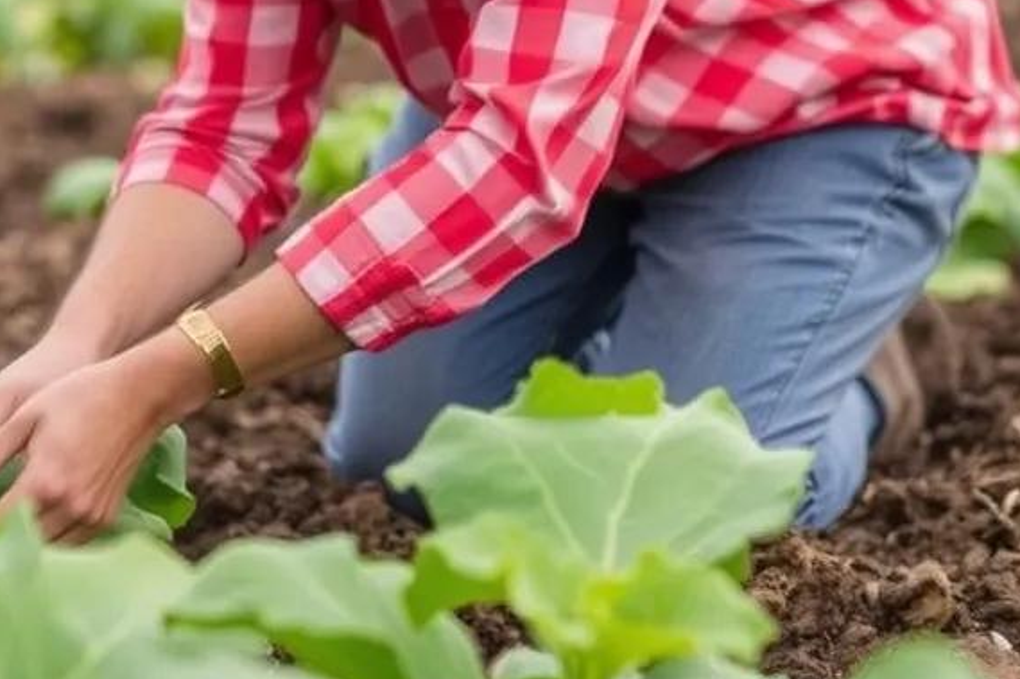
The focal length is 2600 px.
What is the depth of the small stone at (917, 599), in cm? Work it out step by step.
Opposite edges: (877, 596), (956, 596)
Actual span ≈ 9.1 cm
Apparent span = 956 − 877 = 79 px
Depth = focal length × actual span ÷ apparent span = 2600 × 9.1 ÷ 79 = 299.5 cm
